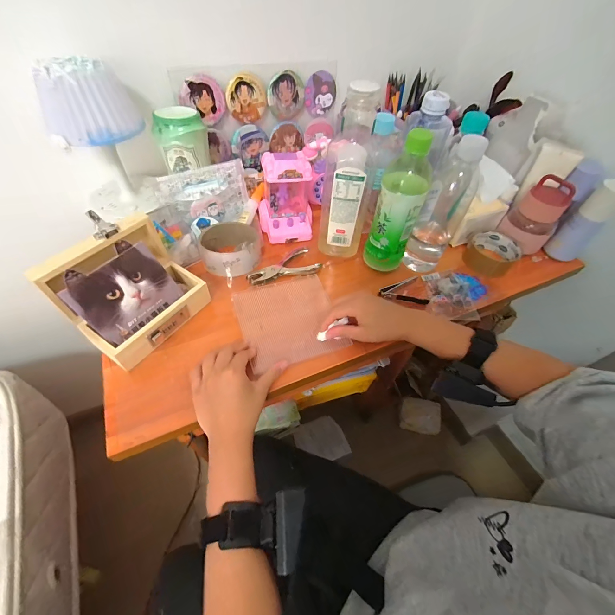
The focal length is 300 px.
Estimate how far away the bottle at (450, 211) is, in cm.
45.4
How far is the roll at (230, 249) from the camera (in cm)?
48.9
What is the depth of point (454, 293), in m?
0.466
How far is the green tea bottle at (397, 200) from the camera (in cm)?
44.9
